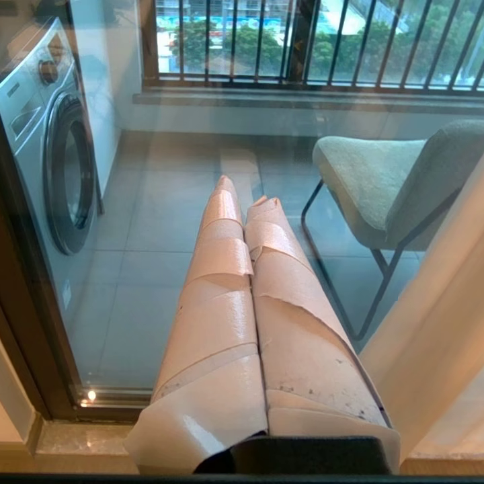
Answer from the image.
grip width for the silver washing machine: 118 mm
